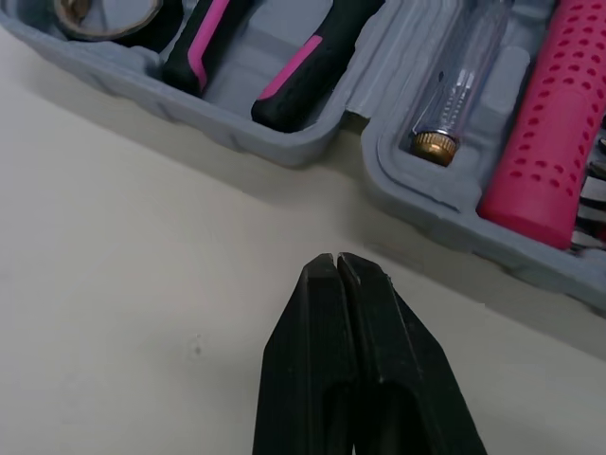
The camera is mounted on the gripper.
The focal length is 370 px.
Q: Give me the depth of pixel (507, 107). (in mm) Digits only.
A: 109
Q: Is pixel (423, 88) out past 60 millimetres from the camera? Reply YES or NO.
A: YES
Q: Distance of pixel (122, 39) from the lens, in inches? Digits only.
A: 4.6
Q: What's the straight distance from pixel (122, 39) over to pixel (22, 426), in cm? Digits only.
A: 11.7
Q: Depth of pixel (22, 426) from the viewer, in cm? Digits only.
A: 10.2
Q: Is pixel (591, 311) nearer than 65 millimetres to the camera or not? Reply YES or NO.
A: NO
